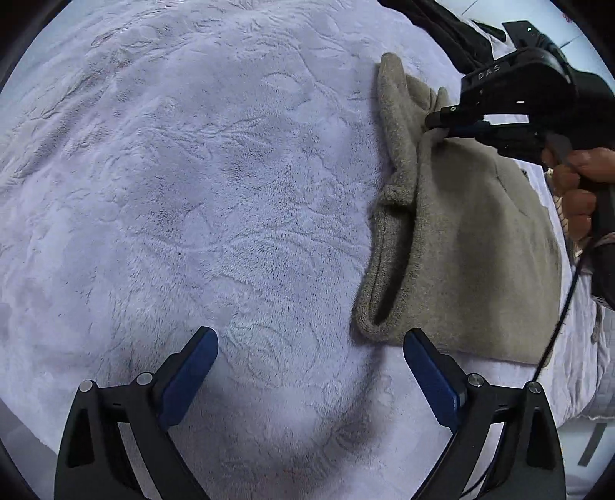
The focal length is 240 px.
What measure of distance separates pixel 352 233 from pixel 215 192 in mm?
81

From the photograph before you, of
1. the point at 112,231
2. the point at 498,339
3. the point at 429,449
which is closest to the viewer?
the point at 112,231

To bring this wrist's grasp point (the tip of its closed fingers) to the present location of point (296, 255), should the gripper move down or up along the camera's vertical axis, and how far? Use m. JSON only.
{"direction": "up", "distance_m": 0.038}

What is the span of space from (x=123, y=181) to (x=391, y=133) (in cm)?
18.0

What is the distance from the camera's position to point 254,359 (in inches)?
4.37

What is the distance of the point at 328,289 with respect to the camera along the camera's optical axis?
5.06 inches

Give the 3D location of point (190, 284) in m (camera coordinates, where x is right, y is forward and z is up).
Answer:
(-0.058, 0.106, -0.011)

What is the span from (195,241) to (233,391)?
78mm

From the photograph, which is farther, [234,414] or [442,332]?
[442,332]

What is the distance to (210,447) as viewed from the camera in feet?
0.302

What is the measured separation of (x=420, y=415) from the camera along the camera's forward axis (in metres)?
0.132

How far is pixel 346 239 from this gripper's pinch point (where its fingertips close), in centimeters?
5.3

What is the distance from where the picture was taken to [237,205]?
4.68 inches

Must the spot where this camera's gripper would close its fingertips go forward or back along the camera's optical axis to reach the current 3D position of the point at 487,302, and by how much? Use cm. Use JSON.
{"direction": "forward", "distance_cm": 4.2}

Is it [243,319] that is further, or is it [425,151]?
[425,151]

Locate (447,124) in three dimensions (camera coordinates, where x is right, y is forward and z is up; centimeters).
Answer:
(11.3, 14.6, 11.2)

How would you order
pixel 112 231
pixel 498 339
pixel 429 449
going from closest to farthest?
1. pixel 112 231
2. pixel 429 449
3. pixel 498 339

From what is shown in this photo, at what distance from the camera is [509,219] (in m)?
0.216

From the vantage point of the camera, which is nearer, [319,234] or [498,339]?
[319,234]

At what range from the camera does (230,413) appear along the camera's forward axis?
0.101 meters

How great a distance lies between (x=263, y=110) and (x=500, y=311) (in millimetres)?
276

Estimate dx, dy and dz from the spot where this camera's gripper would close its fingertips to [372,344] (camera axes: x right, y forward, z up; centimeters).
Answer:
(3.8, 0.1, -1.4)

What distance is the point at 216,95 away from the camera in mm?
120

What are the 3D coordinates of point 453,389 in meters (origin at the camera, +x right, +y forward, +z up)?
(0.049, 0.061, -0.044)

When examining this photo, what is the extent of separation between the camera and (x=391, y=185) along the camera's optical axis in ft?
0.462

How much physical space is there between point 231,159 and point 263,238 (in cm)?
5.0

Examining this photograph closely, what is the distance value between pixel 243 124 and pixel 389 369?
0.578 ft
